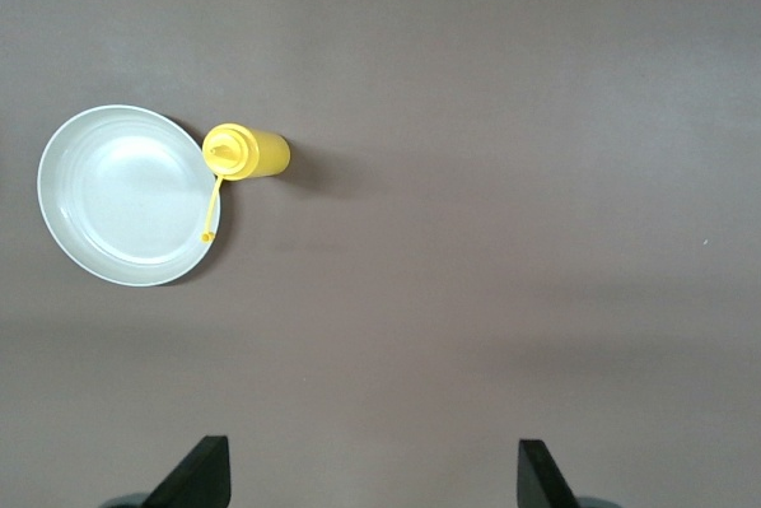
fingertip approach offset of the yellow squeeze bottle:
0.260 m.
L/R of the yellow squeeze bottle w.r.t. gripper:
Left.
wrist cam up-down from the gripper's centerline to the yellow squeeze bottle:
0.128 m up.
